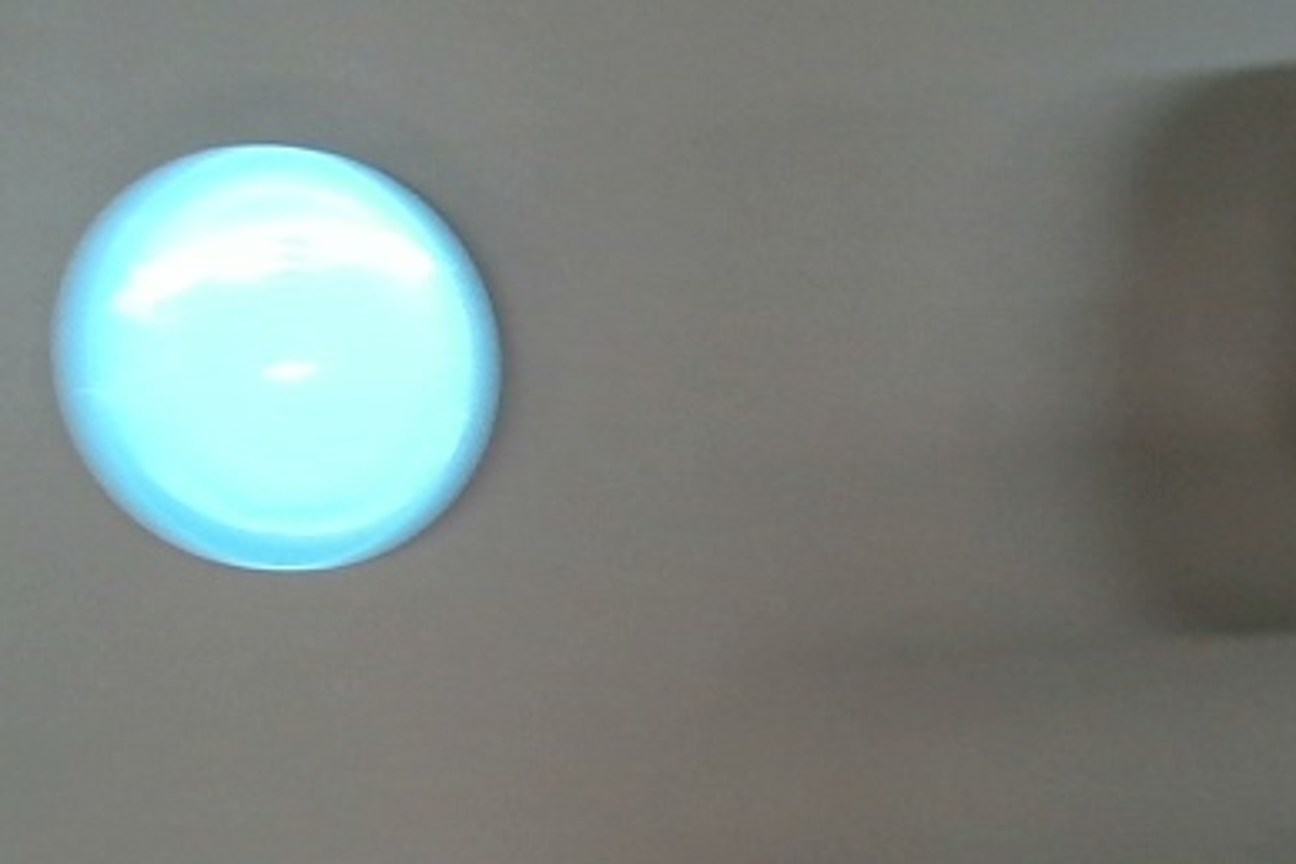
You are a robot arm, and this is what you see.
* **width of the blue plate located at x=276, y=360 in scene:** 0.196 m.
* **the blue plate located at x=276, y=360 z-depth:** 0.579 m.
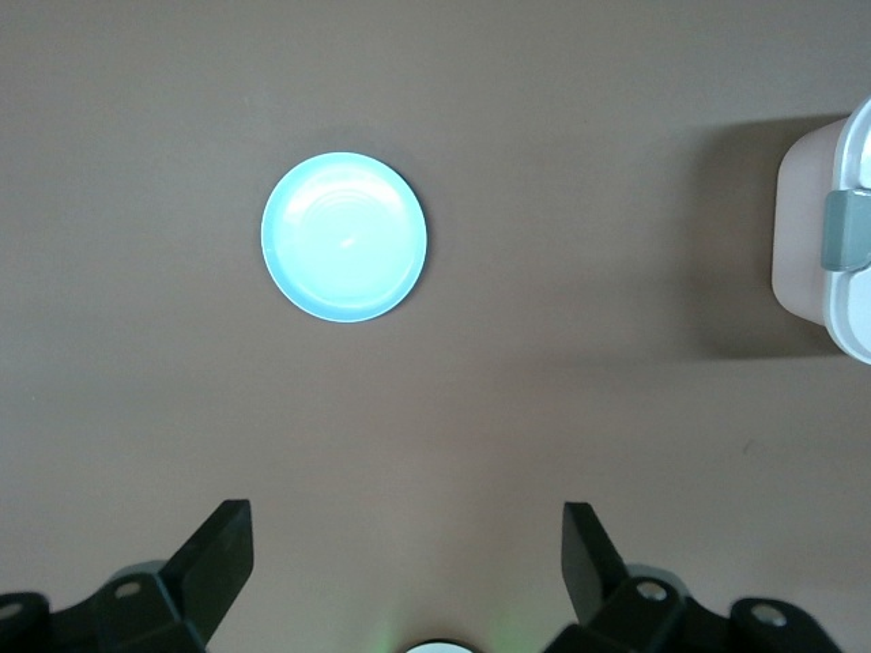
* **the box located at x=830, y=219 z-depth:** 0.425 m.
